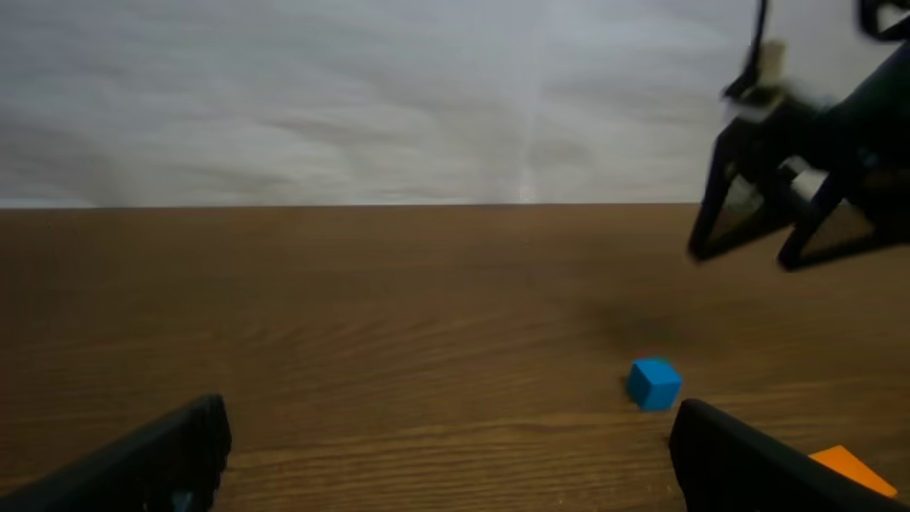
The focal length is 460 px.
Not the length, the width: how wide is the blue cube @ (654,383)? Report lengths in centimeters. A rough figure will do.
4 centimeters
